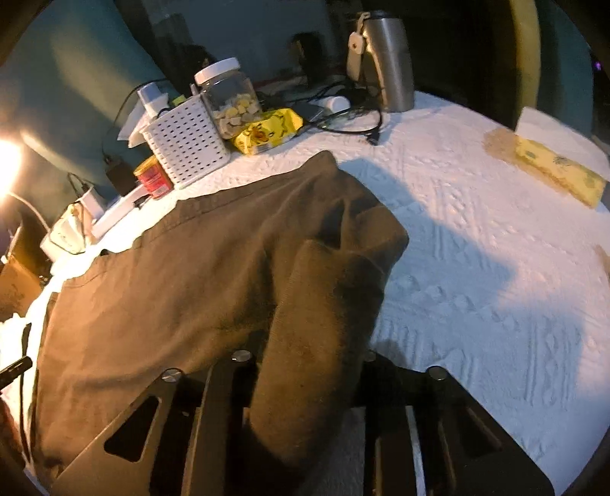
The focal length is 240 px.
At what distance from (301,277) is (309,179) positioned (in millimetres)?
109

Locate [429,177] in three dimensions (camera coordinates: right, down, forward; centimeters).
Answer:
(11.3, -6.4, 18.1)

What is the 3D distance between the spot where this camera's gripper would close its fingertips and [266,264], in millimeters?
42

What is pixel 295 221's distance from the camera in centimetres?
16.6

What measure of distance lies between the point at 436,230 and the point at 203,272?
17.3 centimetres

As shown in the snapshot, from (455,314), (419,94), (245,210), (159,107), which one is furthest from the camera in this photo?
(419,94)

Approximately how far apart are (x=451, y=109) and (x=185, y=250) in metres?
0.414

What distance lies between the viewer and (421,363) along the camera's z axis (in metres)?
0.097

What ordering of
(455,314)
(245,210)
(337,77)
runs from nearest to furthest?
(455,314), (245,210), (337,77)

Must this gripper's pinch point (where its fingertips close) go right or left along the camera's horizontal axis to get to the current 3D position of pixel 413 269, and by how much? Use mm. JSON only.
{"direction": "right", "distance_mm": 68}

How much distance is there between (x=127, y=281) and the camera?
0.197 m

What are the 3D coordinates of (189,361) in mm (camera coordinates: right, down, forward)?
(-70, 70, 124)

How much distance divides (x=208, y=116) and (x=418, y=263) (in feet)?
1.013

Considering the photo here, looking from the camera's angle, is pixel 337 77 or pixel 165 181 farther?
pixel 337 77

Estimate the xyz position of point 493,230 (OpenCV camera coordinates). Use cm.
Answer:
(13.8, -1.4, 12.8)

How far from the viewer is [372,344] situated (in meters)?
0.113

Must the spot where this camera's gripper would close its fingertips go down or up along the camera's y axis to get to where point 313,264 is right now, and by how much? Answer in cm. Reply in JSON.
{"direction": "up", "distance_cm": 2.9}

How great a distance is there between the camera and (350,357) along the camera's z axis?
0.084 metres

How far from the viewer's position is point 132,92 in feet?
0.767

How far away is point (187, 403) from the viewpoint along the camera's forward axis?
64 mm

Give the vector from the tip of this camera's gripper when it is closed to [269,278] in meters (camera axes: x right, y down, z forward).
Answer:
(-0.021, -0.018, 0.017)

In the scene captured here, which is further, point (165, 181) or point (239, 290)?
point (165, 181)

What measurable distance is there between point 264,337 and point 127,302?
15.6 centimetres

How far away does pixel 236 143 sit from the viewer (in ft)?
1.017

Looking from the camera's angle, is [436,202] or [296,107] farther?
[296,107]

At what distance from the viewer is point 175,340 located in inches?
5.36

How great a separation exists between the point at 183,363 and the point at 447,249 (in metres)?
0.186
